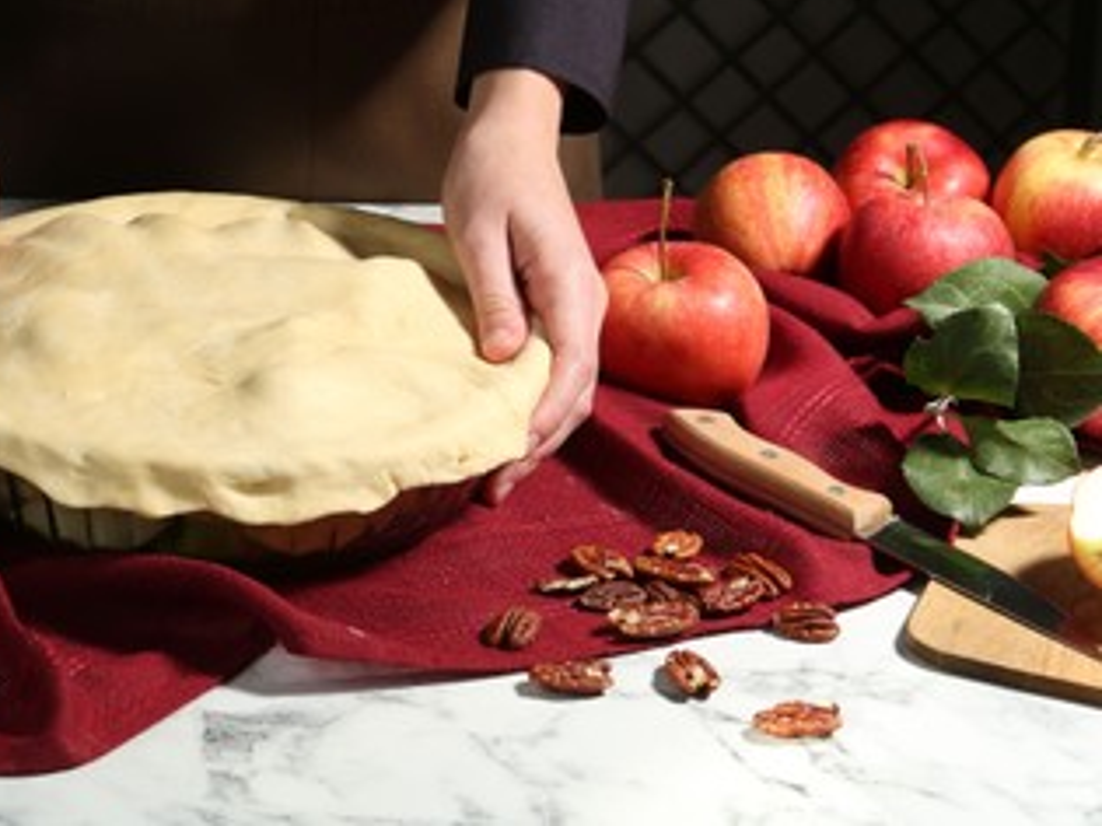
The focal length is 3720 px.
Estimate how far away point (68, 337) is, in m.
1.36
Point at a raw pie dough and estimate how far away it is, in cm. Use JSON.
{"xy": [204, 362], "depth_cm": 135.8}
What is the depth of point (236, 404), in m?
1.33
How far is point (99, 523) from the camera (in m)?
1.32
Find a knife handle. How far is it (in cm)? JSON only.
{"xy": [774, 474], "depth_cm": 140.8}
